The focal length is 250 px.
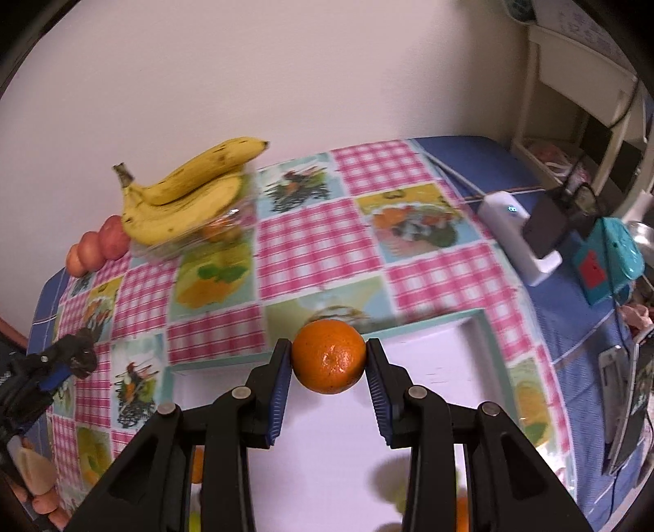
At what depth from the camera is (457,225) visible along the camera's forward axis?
0.246 m

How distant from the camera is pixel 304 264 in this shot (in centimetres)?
25.1

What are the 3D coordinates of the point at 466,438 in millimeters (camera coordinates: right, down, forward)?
(48, 54, 63)

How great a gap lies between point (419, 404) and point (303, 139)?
386 mm

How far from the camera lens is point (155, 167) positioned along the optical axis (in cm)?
32.2

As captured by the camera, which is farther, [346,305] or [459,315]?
[346,305]

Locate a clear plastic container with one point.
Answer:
(196, 242)

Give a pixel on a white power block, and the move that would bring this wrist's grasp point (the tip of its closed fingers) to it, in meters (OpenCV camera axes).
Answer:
(517, 233), offset (0.204, -0.087, 0.079)

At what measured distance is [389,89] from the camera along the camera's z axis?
0.294 meters

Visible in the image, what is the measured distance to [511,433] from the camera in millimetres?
50

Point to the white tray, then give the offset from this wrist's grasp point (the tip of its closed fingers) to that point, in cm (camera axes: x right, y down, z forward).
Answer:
[429, 368], offset (8.4, 3.5, 5.6)

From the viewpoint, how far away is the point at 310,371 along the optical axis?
104 millimetres

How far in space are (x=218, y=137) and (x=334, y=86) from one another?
19.0 cm

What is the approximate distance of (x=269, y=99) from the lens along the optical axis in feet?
0.937

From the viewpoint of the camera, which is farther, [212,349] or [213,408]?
[212,349]

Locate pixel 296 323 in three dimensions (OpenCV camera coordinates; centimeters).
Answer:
(-2.6, 3.7, 22.2)

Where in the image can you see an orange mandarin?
(329, 360)

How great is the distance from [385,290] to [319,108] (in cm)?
28.6

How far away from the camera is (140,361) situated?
0.230 meters

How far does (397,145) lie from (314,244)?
9.04 inches

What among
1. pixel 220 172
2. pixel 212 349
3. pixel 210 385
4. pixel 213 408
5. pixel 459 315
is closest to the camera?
pixel 213 408
